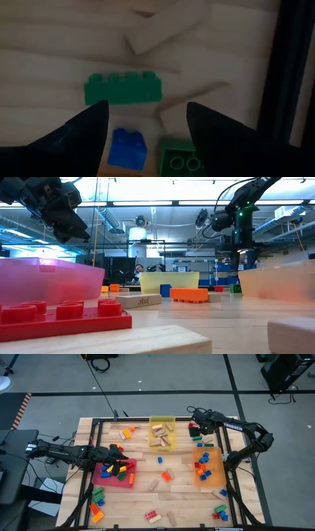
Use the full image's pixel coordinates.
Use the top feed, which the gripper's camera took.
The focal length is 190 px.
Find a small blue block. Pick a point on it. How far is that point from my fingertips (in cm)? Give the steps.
Where the fingertips would meet: pixel (150, 107), depth ≈ 10.9 cm
Small blue block: pixel (125, 148), depth ≈ 16.4 cm
Forward = object depth - fingertip depth = 16.4 - 10.9 = 5.5 cm
Right of the fingertips ≈ -1.6 cm
Down from the fingertips ≈ 4.5 cm
Straight-line distance = √(forward² + right² + down²) = √(5.5² + (-1.6)² + 4.5²) = 7.3 cm
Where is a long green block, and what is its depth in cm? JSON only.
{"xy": [123, 88], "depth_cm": 15.8}
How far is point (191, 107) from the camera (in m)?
0.10
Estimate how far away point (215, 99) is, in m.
0.18
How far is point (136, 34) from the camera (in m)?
0.17
